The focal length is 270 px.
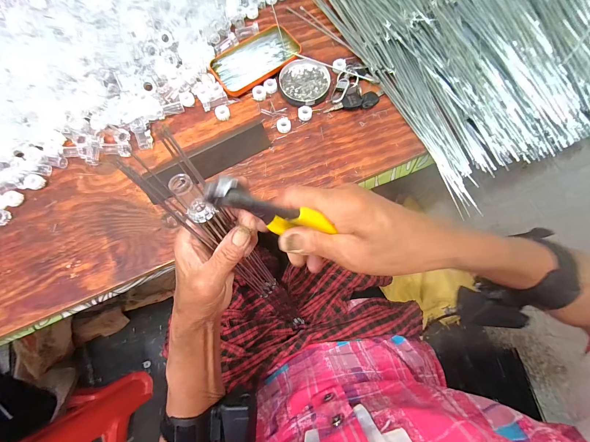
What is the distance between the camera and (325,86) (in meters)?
0.44

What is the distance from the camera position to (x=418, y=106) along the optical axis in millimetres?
430

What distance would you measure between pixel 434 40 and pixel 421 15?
0.05 metres

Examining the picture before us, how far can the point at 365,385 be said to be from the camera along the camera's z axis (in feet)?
1.14

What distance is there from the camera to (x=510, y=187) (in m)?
0.69

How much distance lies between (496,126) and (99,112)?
610 mm

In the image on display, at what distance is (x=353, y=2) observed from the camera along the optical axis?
0.47m

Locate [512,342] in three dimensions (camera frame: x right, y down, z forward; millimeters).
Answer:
(743, 414, 923)

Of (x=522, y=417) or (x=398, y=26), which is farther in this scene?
(x=398, y=26)

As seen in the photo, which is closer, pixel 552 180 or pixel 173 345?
pixel 173 345

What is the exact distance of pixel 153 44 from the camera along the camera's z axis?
0.43 metres

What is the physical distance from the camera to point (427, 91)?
42.8 centimetres

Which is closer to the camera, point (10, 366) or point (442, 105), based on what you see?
point (442, 105)

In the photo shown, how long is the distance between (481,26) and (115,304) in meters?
1.23

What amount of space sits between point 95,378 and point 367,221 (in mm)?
1288

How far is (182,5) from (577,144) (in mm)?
759

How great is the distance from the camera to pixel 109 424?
2.569ft

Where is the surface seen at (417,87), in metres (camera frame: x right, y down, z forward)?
(0.196, -0.213, 0.432)

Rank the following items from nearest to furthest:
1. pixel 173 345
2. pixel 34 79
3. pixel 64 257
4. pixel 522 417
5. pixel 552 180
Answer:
pixel 522 417, pixel 173 345, pixel 64 257, pixel 34 79, pixel 552 180

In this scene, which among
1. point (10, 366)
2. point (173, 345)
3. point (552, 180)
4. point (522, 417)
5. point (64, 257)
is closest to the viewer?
point (522, 417)

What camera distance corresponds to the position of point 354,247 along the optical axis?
0.665 feet

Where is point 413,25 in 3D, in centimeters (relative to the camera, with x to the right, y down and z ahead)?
(19.1, -31.5, 43.6)

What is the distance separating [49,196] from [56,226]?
0.05 metres
